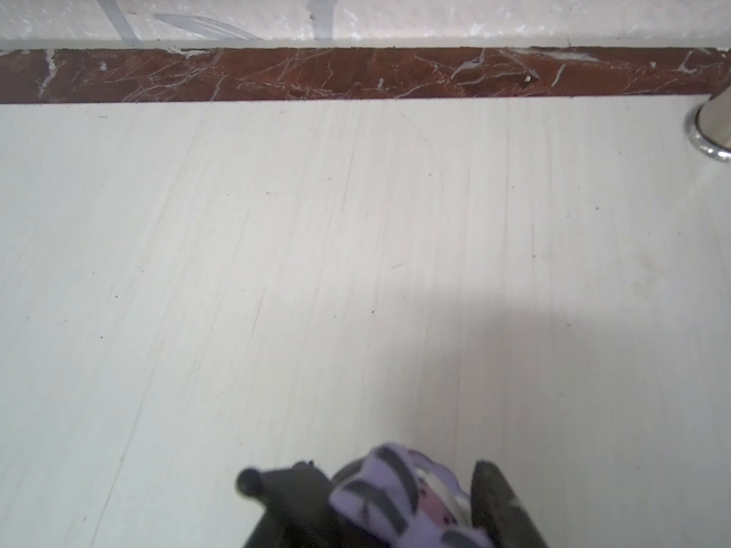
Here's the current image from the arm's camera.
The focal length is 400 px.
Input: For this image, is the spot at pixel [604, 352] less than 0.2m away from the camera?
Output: Yes
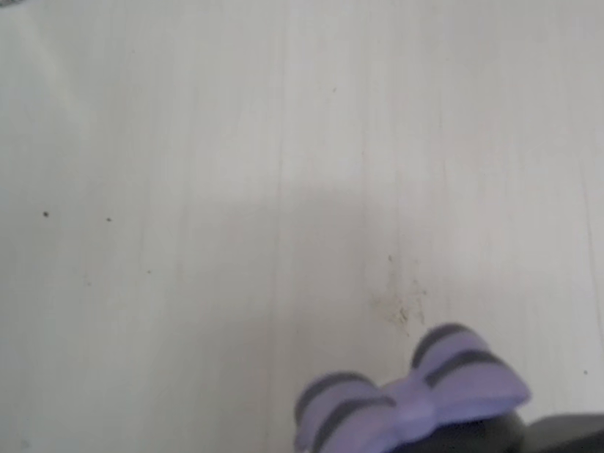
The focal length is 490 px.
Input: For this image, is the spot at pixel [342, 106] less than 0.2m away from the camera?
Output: Yes
